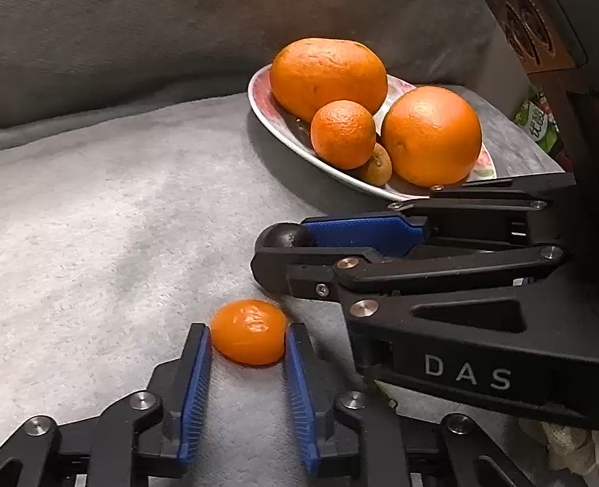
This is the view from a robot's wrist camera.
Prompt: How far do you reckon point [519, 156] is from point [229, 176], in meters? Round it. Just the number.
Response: 0.33

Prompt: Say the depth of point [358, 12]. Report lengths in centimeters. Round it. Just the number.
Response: 26

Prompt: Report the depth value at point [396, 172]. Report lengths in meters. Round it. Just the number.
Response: 0.21

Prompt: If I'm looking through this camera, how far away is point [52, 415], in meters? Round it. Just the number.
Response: 0.09

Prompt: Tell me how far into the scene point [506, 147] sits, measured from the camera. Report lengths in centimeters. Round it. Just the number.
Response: 33

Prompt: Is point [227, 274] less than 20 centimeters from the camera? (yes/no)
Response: Yes.

